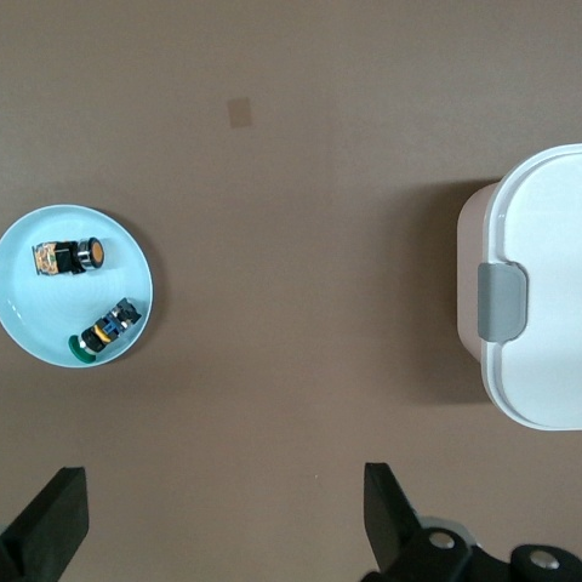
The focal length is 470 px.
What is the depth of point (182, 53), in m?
0.49
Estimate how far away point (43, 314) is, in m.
0.55
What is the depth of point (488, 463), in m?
0.56
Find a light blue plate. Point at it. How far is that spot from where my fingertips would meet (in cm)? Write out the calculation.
Where the fingertips would meet: pixel (229, 473), depth ~ 16.4 cm
Light blue plate: pixel (43, 309), depth ~ 54.5 cm
Forward = object depth - fingertip depth = 54.5 - 16.4 = 38.1 cm
Right of the fingertips ~ -24.0 cm
Down from the fingertips ~ -4.6 cm
Distance = sqrt(forward**2 + right**2 + down**2) = sqrt(38.1**2 + (-24.0)**2 + (-4.6)**2) = 45.3 cm
